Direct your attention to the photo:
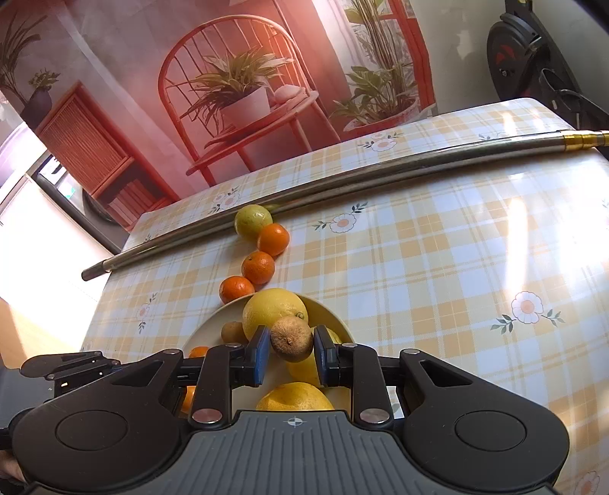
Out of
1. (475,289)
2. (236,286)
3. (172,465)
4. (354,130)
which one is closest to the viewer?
(172,465)

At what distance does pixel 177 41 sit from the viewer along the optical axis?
19.94 inches

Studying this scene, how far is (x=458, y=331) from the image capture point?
193mm

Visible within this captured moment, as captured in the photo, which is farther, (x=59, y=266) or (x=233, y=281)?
(x=59, y=266)

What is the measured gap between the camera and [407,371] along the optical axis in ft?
0.255

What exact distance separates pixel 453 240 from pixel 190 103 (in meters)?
0.709

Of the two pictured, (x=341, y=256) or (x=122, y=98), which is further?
(x=122, y=98)

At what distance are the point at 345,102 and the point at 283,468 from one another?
96.3 centimetres

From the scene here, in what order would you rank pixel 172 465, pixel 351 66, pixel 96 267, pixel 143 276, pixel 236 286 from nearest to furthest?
pixel 172 465
pixel 236 286
pixel 143 276
pixel 96 267
pixel 351 66

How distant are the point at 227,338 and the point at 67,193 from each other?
1327 millimetres

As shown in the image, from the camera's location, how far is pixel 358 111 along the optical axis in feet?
2.739

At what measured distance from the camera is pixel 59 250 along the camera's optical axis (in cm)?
100.2

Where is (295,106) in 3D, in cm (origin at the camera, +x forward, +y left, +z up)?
(75.0, -1.5, 47.1)

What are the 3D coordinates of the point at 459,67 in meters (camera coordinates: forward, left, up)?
(0.905, -0.785, 0.925)

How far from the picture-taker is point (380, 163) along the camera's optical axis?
0.309m

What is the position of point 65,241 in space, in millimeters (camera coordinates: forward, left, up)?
(1041, 1075, 115)

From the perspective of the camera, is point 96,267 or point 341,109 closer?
point 96,267

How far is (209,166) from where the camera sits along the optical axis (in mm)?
782

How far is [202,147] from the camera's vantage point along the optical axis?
2.419ft

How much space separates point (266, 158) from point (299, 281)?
25.03 inches

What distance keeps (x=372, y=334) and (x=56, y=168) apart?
1497 millimetres

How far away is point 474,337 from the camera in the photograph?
0.184 metres

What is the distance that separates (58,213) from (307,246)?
53.20 inches
